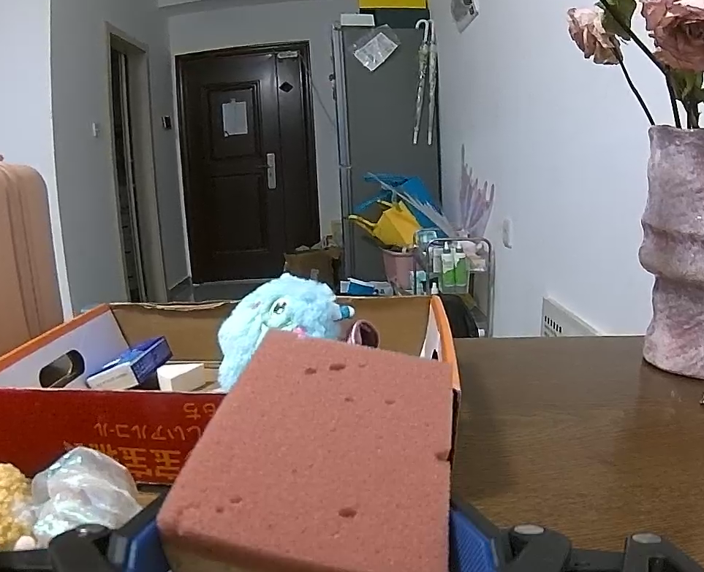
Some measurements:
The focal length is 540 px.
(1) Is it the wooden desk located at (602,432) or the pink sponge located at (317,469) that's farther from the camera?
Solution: wooden desk
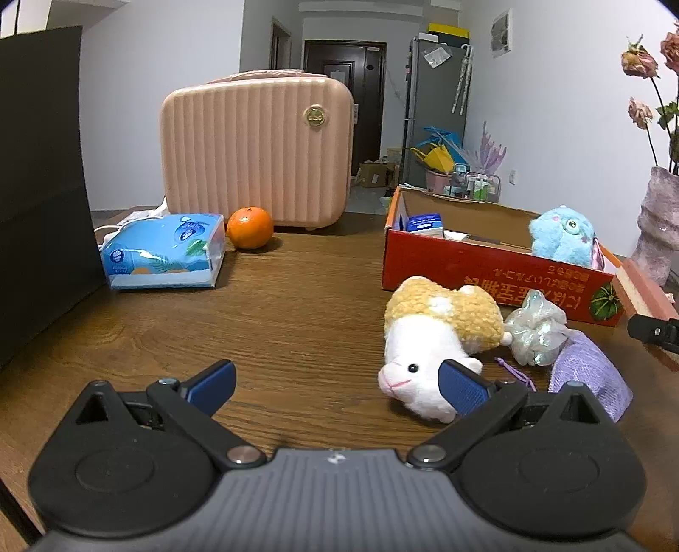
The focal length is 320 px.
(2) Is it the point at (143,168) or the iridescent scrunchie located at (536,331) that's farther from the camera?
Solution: point at (143,168)
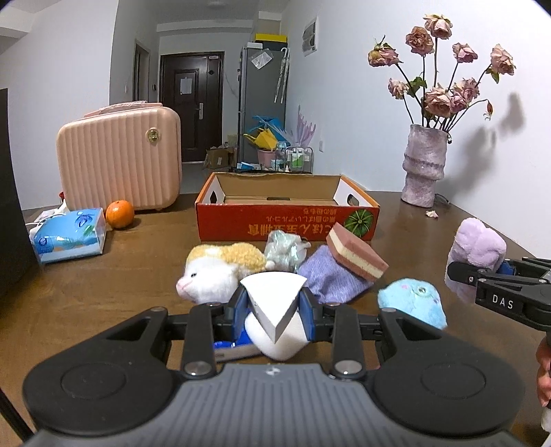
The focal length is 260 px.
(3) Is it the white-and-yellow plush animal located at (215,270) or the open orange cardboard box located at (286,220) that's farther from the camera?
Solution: open orange cardboard box
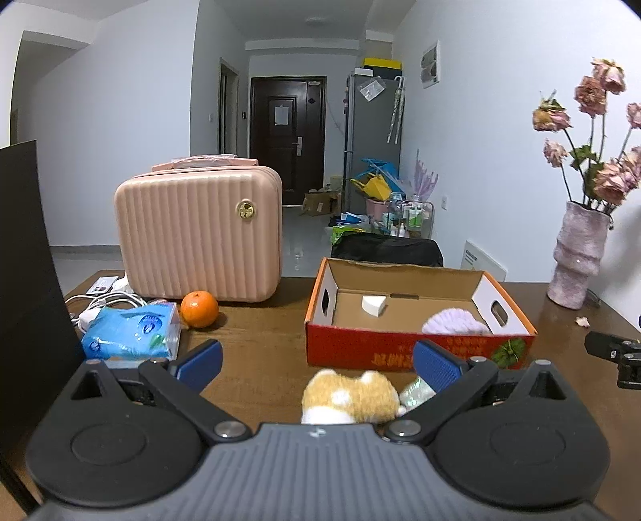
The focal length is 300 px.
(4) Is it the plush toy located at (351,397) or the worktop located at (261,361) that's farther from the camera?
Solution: worktop
